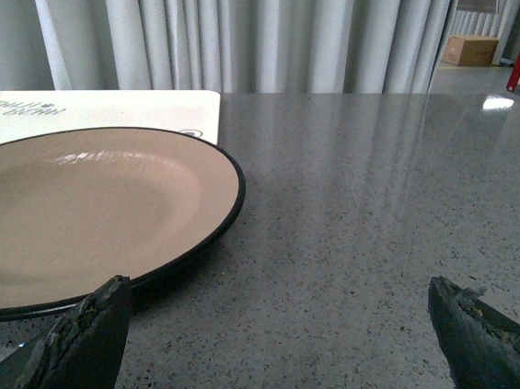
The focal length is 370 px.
Query: Does the plate at (76, 209) appear on the left or right relative to the tool tip?
Result: It's left for the plate at (76, 209).
Query: Along the approach axis only, how far from the fingertips to the plate at (76, 209)?
Result: Close to 16.5 centimetres.
